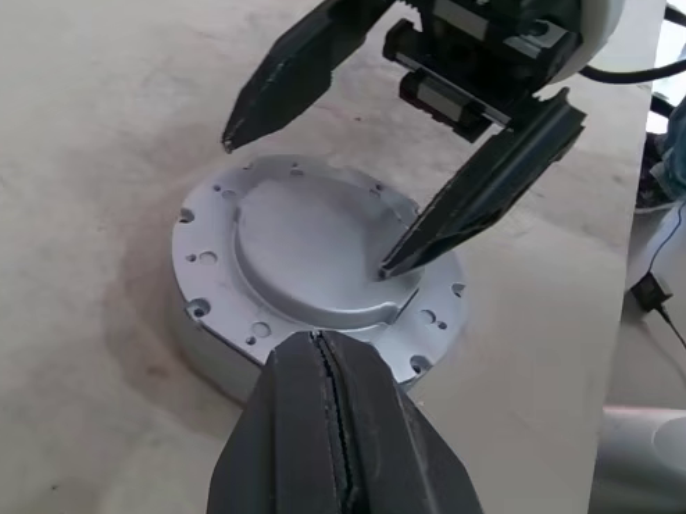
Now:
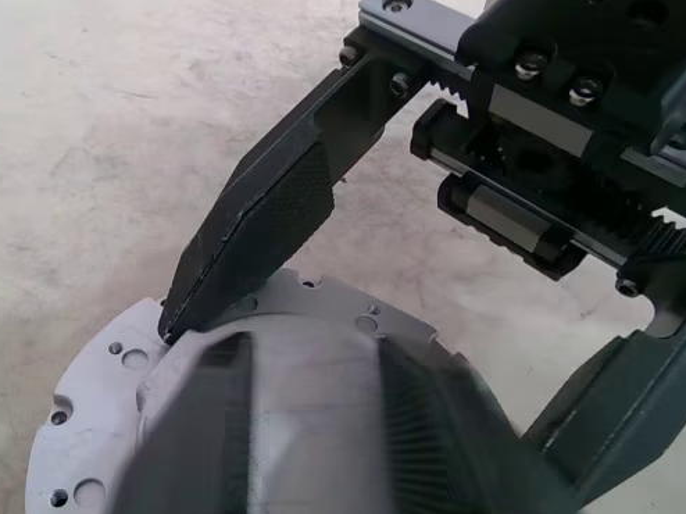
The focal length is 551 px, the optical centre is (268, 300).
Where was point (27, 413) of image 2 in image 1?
[135, 236]
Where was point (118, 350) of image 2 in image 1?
[218, 189]
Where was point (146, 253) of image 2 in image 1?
[214, 148]
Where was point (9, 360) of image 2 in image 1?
[120, 203]
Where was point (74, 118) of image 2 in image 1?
[158, 47]
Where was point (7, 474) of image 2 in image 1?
[123, 270]
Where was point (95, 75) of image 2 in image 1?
[173, 17]
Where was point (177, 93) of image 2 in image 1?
[236, 38]
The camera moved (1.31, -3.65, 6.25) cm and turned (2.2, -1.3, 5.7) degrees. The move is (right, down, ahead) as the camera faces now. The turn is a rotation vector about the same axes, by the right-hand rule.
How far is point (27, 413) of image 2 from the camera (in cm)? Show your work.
Same point in image 1: (135, 236)
Lens distortion: small
Without the rotation = (135, 236) rotated by (-2.2, 1.3, -5.7) degrees = (144, 270)
Disparity in y = 270 - 413 = -143 px
Pixels from centre = 270 - 300 = -30 px
Depth = (focal length · move down - pixels from centre · move ahead) / disparity = (551 · (-3.65) - (-30) · 6.25) / (-143) = (-2011.15 - (-187.5)) / (-143) = -1823.65 / (-143) = 12.8 cm
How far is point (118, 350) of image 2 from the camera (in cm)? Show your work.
Same point in image 1: (218, 189)
Lens distortion: small
Without the rotation = (218, 189) rotated by (-2.2, 1.3, -5.7) degrees = (221, 216)
Disparity in y = 216 - 350 = -134 px
Pixels from centre = 216 - 300 = -84 px
Depth = (focal length · move down - pixels from centre · move ahead) / disparity = (551 · (-3.65) - (-84) · 6.25) / (-134) = (-2011.15 - (-525)) / (-134) = -1486.15 / (-134) = 11.1 cm
